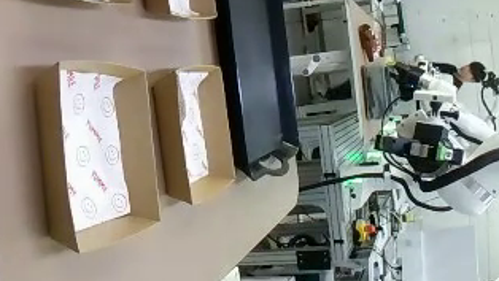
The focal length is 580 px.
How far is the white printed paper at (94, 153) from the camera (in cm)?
50.8
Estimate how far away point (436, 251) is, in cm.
268.3
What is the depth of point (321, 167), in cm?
247.1
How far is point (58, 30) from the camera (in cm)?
44.3
